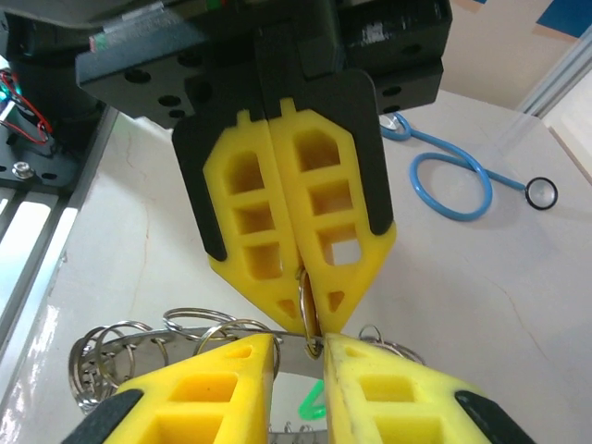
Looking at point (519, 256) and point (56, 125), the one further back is point (519, 256).
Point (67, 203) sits 11.3 inches from the camera.
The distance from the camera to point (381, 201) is 3.5 inches.
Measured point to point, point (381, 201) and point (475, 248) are 14.4 inches apart.
